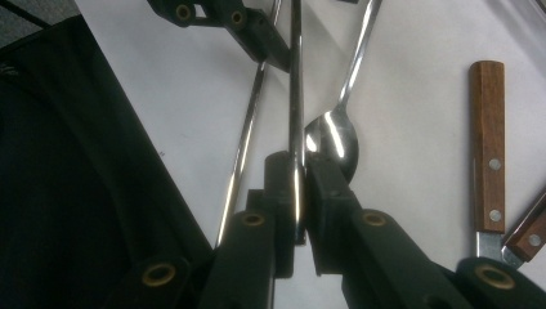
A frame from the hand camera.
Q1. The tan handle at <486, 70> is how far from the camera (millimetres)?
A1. approx. 160 mm

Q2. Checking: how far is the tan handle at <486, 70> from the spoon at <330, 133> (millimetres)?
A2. approx. 99 mm

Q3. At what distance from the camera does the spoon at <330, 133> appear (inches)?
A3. approx. 6.0 in

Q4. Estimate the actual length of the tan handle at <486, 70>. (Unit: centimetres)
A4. approx. 9.6 cm

